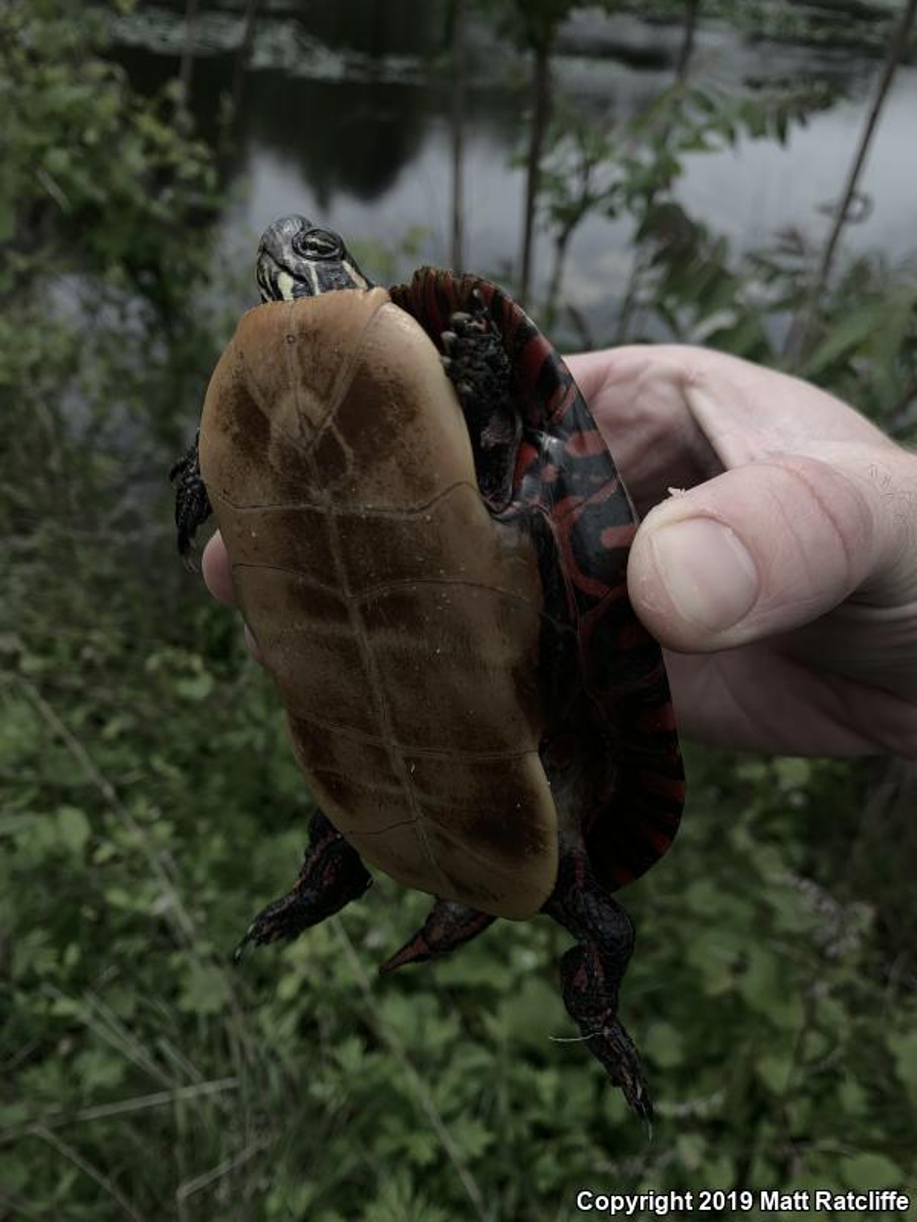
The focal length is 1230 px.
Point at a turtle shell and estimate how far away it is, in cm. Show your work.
Location: (439, 594)
Edges: (306, 301), (554, 883)
Size in the image = sqrt((554 - 306)**2 + (883 - 301)**2) = 633 px
Physical size ~ 12.5 cm
Depth = focal length * physical size / size in the image = 1230 * 12.5 / 633 = 24.3 cm
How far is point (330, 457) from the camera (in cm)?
22.9
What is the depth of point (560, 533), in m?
0.244
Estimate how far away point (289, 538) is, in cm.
24.0
